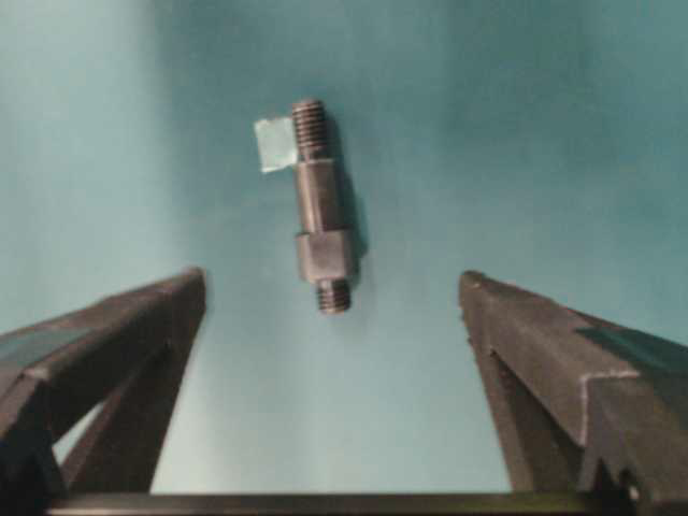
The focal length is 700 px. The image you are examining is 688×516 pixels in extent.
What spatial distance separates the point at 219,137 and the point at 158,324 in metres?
0.111

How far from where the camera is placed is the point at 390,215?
0.228 meters

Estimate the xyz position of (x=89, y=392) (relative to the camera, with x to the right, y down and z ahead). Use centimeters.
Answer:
(-3.5, 1.7, 9.7)

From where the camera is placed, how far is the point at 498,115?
221 mm

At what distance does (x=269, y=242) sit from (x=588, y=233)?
4.13 inches

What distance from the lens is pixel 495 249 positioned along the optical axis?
23.0 cm

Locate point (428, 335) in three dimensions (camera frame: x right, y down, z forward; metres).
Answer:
(0.030, 0.023, 0.237)

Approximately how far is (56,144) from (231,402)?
0.103 m

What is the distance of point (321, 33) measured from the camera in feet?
0.711

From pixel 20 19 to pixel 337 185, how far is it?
11.1 cm

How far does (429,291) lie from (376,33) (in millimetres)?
84

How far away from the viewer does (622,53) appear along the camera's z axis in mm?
217

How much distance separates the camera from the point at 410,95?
0.220 m

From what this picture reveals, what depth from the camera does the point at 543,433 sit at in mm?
118

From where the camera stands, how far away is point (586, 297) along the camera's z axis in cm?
23.4

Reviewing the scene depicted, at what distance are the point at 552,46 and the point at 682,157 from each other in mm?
56

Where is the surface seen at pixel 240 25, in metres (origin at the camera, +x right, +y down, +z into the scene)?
(-0.031, -0.075, 0.216)

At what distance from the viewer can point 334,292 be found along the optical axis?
0.227m
